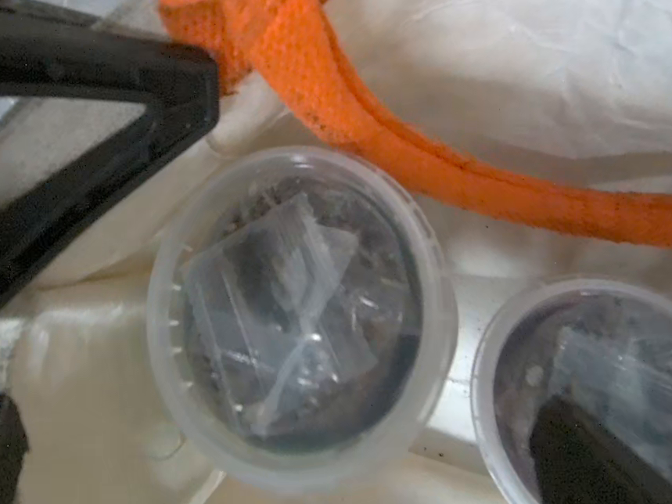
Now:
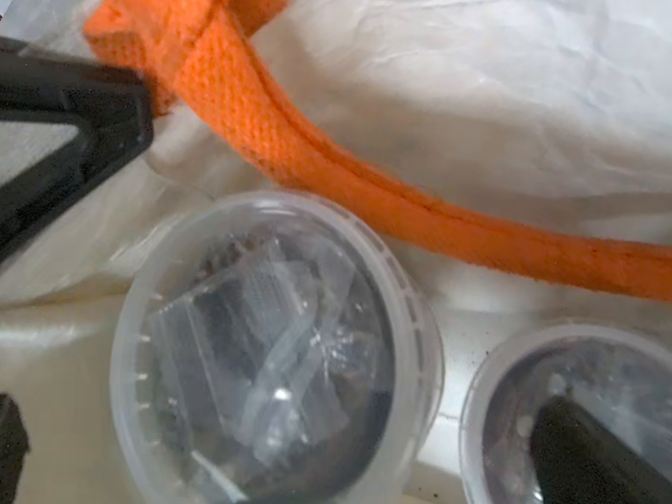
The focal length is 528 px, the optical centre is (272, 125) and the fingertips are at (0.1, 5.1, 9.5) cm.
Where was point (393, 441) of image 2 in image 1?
[419, 383]
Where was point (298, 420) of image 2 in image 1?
[328, 361]
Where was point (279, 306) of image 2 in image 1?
[308, 255]
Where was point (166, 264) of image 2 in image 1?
[196, 219]
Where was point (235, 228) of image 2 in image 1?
[264, 182]
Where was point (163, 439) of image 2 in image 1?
[197, 380]
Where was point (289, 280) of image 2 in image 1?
[318, 231]
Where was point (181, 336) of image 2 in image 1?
[212, 285]
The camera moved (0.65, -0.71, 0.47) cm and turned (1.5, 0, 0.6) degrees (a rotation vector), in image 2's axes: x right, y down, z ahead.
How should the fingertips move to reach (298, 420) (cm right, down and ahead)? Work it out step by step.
Match in image 1: (328, 361)
Lens distortion: small
With the camera's turn undone = (328, 361) rotated by (-1.5, 0, -0.6) degrees = (331, 377)
Disparity in y = 377 - 420 = -43 px
Pixels from centre = 377 - 125 = 252 px
Depth = (focal length × move down - pixels from centre × move ahead) / disparity = (528 × (-0.71) - 252 × 0.47) / (-43) = (-374.88 - 118.44) / (-43) = -493.32 / (-43) = 11.5 cm
Right of the camera ≈ 0.6 cm
Down from the camera ≈ 6.0 cm
Offset = (right, down, depth) - fingertips = (0.6, 6.0, 11.5) - (0.1, 5.1, 9.5) = (0.5, 0.9, 2.0) cm
Between the fingers? maybe
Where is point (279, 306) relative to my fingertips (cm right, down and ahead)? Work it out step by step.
Match in image 1: (308, 255)
Lens distortion: small
With the camera's turn undone = (308, 255) rotated by (-1.5, 0, -0.6) degrees = (310, 269)
Disparity in y = 269 - 306 = -37 px
Pixels from centre = 269 - 125 = 144 px
Depth = (focal length × move down - pixels from centre × move ahead) / disparity = (528 × (-0.71) - 144 × 0.47) / (-37) = (-374.88 - 67.68) / (-37) = -442.56 / (-37) = 12.0 cm
Right of the camera ≈ 0.1 cm
Down from the camera ≈ 3.8 cm
Offset = (right, down, depth) - fingertips = (0.1, 3.8, 12.0) - (0.1, 5.1, 9.5) = (0.0, -1.3, 2.5) cm
Between the fingers? no
